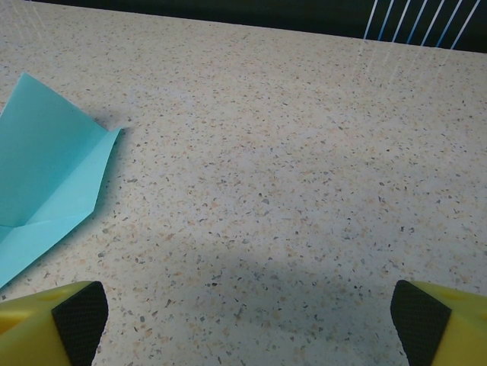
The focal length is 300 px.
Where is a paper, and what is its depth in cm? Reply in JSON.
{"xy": [55, 150], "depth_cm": 21.8}
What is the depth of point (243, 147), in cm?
25.0
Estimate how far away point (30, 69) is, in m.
0.323
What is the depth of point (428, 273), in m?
0.183
